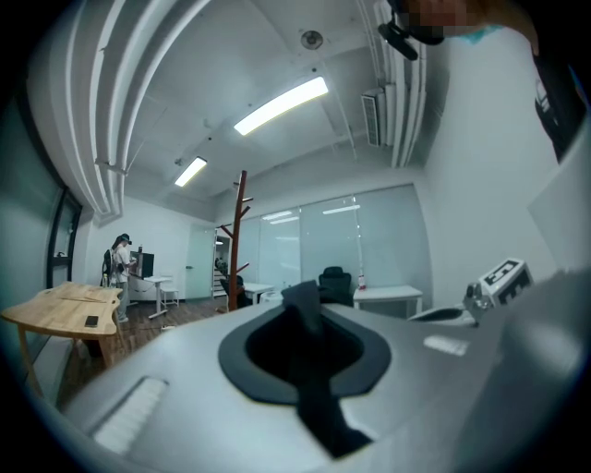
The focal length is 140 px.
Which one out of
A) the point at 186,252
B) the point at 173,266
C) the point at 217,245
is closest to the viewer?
the point at 173,266

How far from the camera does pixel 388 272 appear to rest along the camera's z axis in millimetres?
2030

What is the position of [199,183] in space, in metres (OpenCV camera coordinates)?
(-3.004, -1.509, 3.605)

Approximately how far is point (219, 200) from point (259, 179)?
6.516ft

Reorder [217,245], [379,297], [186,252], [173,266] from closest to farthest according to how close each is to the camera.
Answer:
[379,297], [173,266], [186,252], [217,245]

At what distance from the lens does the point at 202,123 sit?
1666 millimetres

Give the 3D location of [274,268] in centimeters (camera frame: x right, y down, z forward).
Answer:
(-50.2, 78.0, 297.5)

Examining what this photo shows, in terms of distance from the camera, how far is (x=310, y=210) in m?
2.89

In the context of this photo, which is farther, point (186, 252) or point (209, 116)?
point (186, 252)

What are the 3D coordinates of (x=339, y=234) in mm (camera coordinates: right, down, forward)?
(775, 25, 2529)

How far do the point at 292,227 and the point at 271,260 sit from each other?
87.4cm

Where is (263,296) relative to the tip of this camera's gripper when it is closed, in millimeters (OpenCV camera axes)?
(-525, 910, 1871)

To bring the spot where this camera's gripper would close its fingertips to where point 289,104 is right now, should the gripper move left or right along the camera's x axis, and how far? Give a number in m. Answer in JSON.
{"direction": "left", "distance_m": 0.102}

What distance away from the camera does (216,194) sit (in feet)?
15.48

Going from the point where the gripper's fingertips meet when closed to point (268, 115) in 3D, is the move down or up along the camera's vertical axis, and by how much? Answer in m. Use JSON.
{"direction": "up", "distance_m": 1.492}

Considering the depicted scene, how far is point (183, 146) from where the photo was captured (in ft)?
6.90

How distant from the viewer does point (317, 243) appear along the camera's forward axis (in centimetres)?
267.9

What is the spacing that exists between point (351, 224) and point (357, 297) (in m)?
1.32

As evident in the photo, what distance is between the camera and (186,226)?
141.97 inches

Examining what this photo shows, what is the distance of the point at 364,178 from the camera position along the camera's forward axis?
249.0cm

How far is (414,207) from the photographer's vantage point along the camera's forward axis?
199.4 centimetres

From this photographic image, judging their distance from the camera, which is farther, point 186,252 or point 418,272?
point 186,252

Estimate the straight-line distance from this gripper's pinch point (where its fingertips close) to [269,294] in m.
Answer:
2.21

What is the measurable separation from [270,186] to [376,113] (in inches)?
112.83

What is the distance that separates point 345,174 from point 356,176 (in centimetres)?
24.2

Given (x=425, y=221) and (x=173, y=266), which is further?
(x=173, y=266)

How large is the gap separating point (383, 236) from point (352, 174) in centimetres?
139.6
